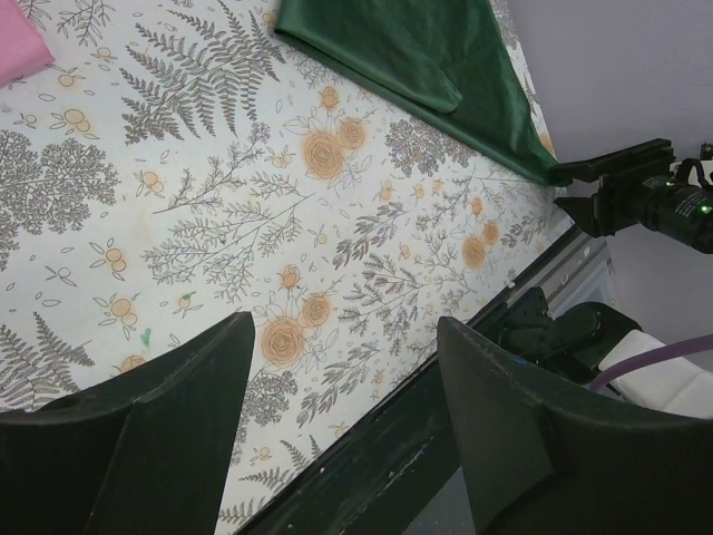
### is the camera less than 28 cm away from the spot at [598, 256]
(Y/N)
N.

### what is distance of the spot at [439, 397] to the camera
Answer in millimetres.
About 473 mm.

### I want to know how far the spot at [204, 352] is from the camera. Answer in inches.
The depth is 4 in.

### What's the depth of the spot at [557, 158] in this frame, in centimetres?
It's about 67 cm away.

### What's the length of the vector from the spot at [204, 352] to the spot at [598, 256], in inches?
roughly 28 in

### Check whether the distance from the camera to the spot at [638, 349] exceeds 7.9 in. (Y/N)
Y.

